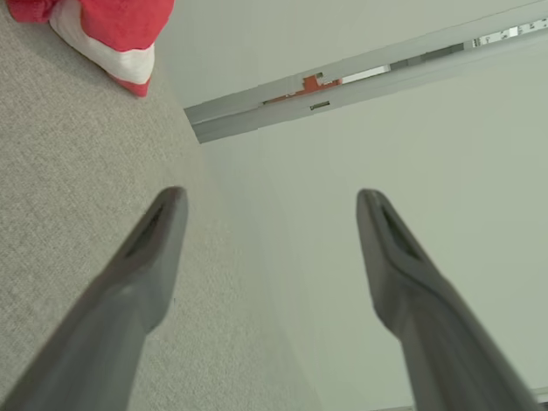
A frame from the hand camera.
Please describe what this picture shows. Two grey gripper fingers extend towards a speckled grey surface with a red and white fabric-like item at the upper left, beside large pale panels separated by a long recessed channel.
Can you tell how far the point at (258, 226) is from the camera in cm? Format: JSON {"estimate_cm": 89.4}
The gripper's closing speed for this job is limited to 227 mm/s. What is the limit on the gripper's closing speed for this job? 227 mm/s.
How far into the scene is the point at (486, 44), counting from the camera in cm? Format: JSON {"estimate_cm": 66.7}
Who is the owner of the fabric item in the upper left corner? The photo cannot show that.
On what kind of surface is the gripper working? It is working over a speckled grey surface that resembles carpet or woven fabric.
